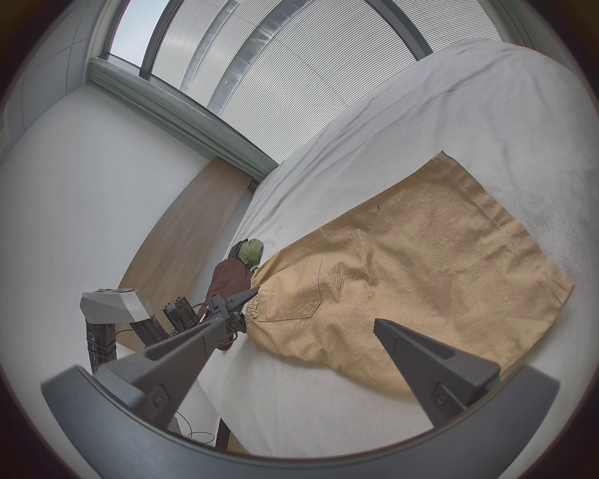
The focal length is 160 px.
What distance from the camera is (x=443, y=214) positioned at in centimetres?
16.6

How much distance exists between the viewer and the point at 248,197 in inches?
52.49

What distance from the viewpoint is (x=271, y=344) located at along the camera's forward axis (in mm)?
250

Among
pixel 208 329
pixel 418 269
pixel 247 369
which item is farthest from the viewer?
pixel 247 369

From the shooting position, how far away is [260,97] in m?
0.93

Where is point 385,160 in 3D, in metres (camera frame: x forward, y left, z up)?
(0.307, -0.188, 0.174)

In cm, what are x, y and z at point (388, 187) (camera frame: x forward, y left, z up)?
(26.4, -16.3, 9.6)

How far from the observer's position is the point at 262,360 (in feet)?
0.93

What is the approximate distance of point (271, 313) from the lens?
0.27m

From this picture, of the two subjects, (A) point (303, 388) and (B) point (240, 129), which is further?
(B) point (240, 129)

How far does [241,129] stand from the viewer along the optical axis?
1.14 meters

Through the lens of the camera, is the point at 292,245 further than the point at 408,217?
Yes

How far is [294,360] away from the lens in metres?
0.23

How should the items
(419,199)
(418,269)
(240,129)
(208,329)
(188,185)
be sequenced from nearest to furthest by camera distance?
(208,329)
(418,269)
(419,199)
(188,185)
(240,129)

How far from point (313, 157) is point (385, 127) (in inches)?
14.46

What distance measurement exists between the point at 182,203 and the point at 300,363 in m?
1.16

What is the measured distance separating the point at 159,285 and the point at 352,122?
49.37 inches

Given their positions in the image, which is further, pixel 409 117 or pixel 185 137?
pixel 185 137

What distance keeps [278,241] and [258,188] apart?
96.8 centimetres

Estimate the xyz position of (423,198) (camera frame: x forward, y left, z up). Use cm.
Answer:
(19.0, -17.6, 5.9)

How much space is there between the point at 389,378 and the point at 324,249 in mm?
219

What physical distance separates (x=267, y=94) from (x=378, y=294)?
1362 mm

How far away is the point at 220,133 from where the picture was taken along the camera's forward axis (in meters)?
1.05
